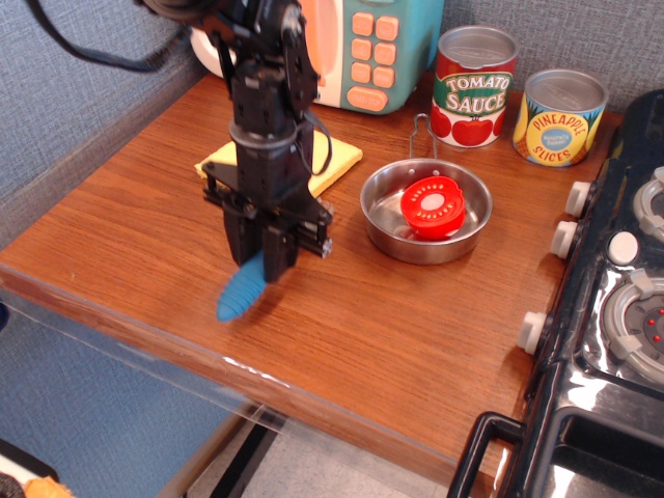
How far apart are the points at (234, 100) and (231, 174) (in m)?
0.067
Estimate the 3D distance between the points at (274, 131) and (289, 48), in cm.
5.2
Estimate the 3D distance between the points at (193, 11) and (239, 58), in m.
0.098
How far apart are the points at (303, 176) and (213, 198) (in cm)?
6.9
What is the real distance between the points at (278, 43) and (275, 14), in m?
0.016
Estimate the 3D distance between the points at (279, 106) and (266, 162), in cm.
3.6
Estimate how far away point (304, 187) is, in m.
0.406
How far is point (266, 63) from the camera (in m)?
0.361
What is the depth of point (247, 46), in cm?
32.7
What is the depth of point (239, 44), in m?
0.327
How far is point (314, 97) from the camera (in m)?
0.379
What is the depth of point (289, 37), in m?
0.322
